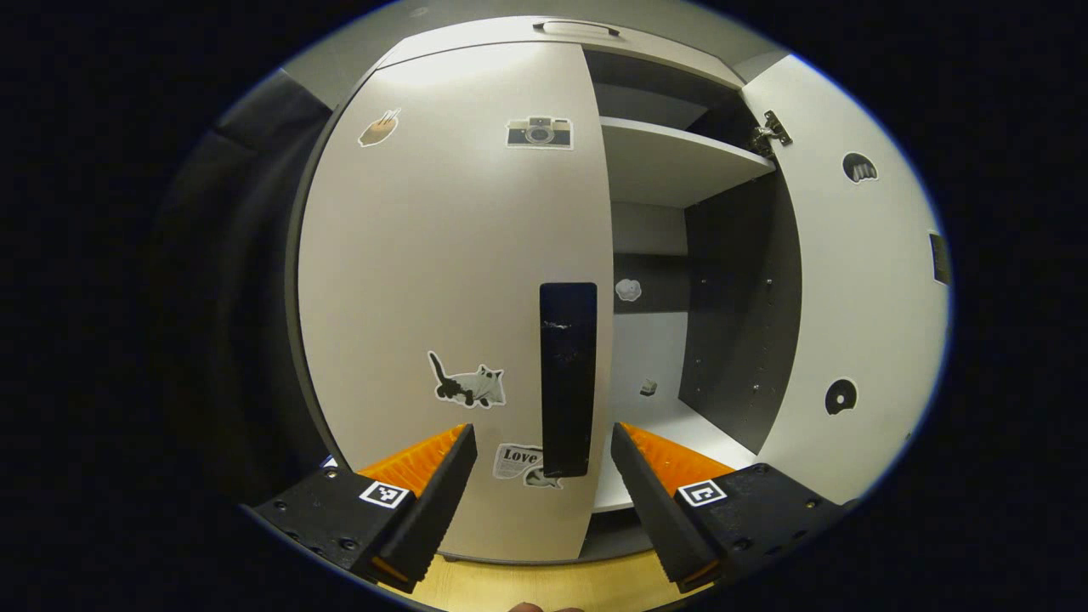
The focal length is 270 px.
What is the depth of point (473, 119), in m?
0.149
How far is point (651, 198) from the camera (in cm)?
39.9
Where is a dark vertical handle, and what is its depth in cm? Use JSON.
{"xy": [568, 298], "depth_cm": 13.2}
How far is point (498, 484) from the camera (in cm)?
18.5
